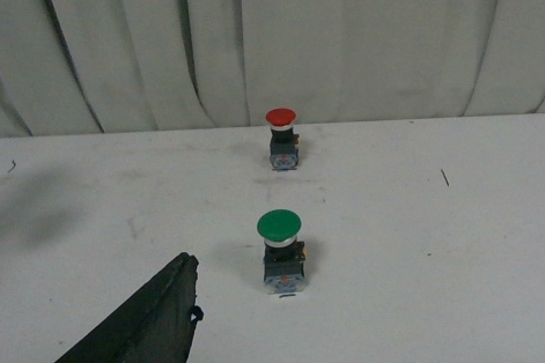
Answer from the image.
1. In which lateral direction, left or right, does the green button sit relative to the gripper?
left
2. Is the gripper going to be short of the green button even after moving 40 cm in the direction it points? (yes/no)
No
